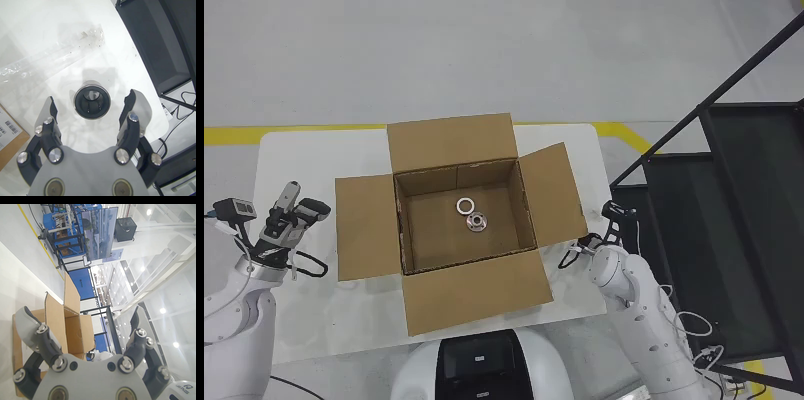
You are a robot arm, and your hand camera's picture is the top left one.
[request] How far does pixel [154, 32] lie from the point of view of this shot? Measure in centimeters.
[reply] 65.4 cm
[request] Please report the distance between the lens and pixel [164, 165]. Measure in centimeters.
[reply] 98.6 cm
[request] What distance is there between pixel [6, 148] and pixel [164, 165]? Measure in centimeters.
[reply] 142.8 cm
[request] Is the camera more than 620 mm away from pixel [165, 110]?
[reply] yes
